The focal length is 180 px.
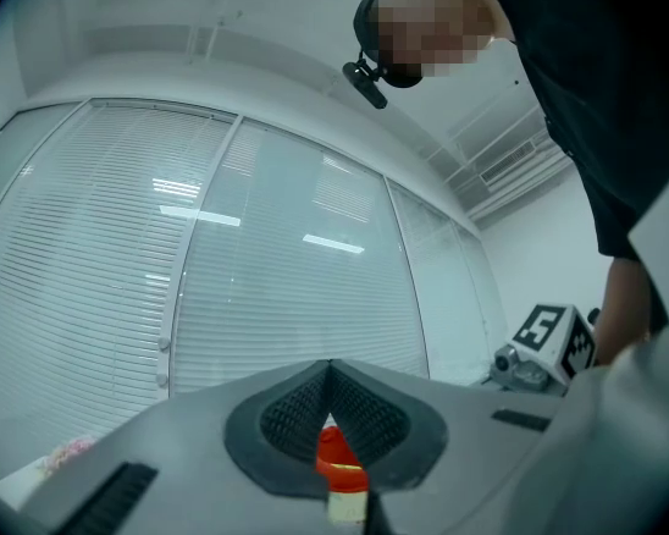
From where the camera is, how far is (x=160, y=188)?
486mm

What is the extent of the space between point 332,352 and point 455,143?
3296mm

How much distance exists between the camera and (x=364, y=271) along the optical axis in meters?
0.853

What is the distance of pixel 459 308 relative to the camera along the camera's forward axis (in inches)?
50.99

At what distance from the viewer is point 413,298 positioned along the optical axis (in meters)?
0.990

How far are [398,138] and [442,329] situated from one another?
7.862 ft

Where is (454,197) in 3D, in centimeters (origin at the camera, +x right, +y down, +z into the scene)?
(184.9, -107.3, 246.3)

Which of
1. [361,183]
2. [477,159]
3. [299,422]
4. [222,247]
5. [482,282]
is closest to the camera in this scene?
[299,422]

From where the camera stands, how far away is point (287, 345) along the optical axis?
0.564m

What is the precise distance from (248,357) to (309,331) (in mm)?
219

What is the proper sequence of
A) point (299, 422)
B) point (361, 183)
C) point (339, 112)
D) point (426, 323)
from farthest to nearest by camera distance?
point (339, 112)
point (361, 183)
point (426, 323)
point (299, 422)

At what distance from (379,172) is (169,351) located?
1.571m

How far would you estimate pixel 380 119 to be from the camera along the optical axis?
76.60 inches

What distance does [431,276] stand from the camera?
1.197 metres

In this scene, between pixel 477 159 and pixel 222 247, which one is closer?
pixel 222 247

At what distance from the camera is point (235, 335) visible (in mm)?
492

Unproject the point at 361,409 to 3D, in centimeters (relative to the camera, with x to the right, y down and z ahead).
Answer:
(1.3, 6.5, 7.2)

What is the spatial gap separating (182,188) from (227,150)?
297 millimetres

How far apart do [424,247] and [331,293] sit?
91.4cm

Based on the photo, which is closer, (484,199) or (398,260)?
(398,260)

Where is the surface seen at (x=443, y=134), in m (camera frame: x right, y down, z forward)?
(1.605, -1.919, 2.130)

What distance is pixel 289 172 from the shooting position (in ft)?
2.720

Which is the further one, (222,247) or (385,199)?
(385,199)
